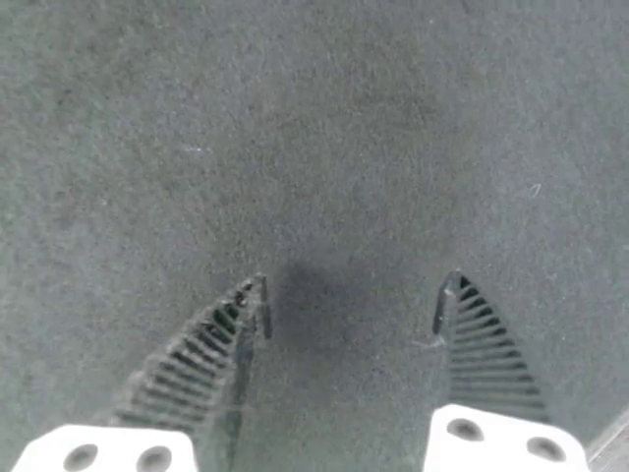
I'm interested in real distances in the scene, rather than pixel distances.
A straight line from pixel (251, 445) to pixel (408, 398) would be 5.1 cm long.
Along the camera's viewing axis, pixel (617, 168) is 14.3 cm out.
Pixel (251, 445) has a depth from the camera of 13.7 cm.
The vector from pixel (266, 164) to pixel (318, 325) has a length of 5.1 cm.
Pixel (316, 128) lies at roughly 12.9 cm from the camera.
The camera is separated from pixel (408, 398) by 14.2 cm.
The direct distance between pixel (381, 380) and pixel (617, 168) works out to 10.1 cm.
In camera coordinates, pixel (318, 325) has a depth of 13.6 cm.
